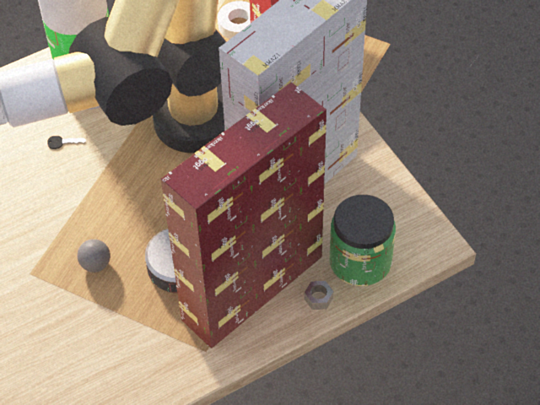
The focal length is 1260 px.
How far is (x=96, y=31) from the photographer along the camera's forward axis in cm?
146.4

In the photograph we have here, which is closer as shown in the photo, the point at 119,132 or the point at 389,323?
the point at 119,132

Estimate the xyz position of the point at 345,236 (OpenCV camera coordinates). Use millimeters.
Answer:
(92, 42, 1538)

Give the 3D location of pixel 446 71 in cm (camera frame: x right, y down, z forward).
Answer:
(39.2, -29.1, 279.6)

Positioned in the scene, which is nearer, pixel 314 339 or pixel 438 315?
pixel 314 339

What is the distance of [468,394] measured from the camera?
7.674 ft

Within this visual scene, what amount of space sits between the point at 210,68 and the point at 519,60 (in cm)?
135.2

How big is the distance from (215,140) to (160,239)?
0.286 metres

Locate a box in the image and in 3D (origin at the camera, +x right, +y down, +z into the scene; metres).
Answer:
[247, 213], at (-0.025, 0.012, 1.407)

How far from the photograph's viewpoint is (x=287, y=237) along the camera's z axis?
152.3 centimetres

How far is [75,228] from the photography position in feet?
5.486

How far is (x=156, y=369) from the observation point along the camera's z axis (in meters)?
1.549

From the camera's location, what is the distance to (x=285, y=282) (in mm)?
1602

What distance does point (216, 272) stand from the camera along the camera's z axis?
4.730 feet

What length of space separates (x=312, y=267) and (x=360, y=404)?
0.765m

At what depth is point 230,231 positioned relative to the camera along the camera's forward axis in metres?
1.405

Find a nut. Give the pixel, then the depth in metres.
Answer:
(318, 288), 1.603 metres

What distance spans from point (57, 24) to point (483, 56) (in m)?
1.393

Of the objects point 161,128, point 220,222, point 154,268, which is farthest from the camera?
point 161,128
